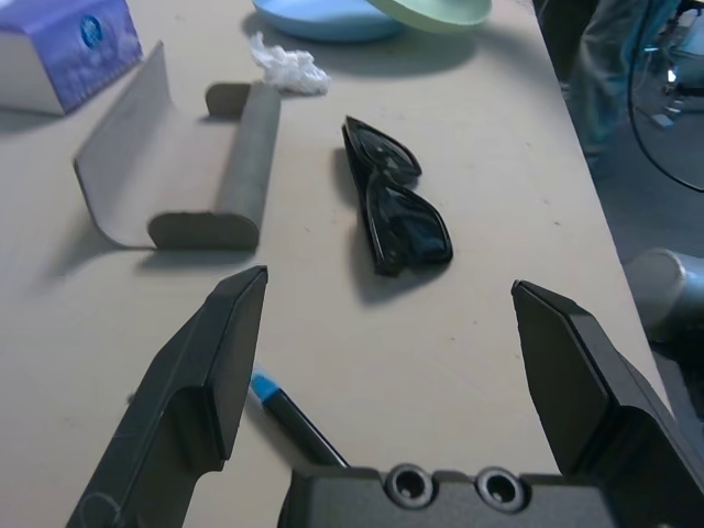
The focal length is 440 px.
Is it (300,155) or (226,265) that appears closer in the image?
(226,265)

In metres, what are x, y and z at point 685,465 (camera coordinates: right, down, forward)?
(0.052, 0.031, 0.067)

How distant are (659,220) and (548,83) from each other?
1.327m

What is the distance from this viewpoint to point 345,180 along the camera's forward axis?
30.6cm

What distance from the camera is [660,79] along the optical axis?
6.883 feet

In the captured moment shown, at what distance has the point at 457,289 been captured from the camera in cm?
24.2

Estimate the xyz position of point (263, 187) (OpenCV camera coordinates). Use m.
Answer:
(-0.054, -0.049, 0.270)

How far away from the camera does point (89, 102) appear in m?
0.359

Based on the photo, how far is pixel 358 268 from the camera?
249 mm

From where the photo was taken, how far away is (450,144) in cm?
34.8

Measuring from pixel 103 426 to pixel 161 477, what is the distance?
0.442 feet

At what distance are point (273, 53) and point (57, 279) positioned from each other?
0.267 m

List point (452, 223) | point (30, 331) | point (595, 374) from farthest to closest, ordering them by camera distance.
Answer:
point (452, 223), point (30, 331), point (595, 374)

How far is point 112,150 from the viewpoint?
24.7 cm

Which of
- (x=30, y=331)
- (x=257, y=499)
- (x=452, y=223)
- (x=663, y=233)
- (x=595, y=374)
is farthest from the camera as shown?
(x=663, y=233)

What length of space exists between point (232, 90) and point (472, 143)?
0.642 ft

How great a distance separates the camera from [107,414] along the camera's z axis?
0.603 ft

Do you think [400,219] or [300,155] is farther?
[300,155]

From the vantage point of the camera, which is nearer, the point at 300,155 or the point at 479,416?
the point at 479,416

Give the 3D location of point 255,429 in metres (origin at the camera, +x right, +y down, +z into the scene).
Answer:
(-0.039, 0.069, 0.182)

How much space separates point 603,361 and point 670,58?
2670 millimetres

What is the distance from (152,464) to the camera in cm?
6.8

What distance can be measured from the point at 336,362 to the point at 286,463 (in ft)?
0.167
